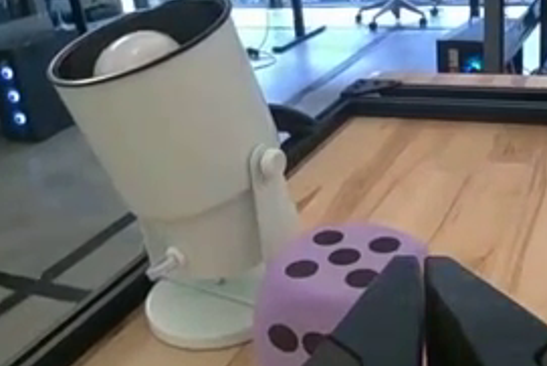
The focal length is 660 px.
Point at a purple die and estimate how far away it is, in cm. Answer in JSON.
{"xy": [325, 267], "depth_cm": 33.2}
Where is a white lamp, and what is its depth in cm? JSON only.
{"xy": [154, 77], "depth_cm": 33.1}
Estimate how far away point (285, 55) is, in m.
4.365
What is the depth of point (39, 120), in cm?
344.3
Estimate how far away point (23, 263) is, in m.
2.228
